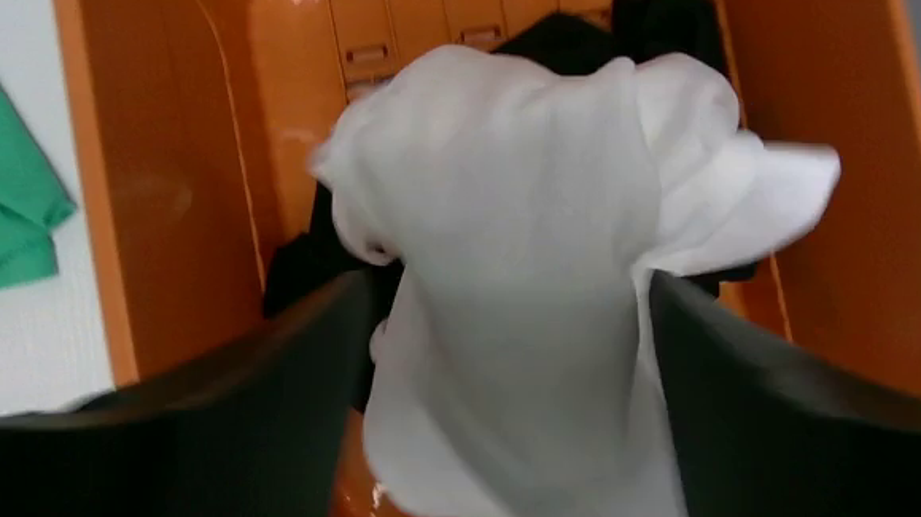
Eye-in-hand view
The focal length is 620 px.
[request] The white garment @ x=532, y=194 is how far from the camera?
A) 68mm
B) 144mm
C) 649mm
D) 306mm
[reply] B) 144mm
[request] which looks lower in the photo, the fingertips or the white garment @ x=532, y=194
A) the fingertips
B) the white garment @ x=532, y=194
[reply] A) the fingertips
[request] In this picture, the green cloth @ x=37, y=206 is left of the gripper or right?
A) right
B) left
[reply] B) left
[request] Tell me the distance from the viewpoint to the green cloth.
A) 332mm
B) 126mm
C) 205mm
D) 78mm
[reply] A) 332mm
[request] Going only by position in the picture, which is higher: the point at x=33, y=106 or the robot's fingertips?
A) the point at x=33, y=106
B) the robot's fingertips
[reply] A) the point at x=33, y=106
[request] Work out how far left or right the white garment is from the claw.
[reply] Right 6mm.
